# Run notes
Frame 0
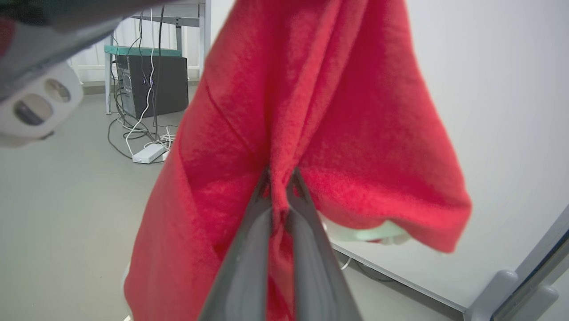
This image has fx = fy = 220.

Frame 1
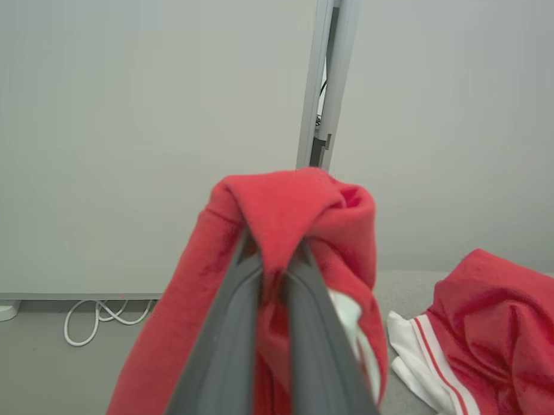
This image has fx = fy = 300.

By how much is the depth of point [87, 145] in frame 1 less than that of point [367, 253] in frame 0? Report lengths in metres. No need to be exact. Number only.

0.09

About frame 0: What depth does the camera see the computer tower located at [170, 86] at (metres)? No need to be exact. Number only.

1.88

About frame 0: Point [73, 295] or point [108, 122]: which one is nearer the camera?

point [73, 295]

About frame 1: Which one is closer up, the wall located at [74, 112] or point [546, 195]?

wall located at [74, 112]

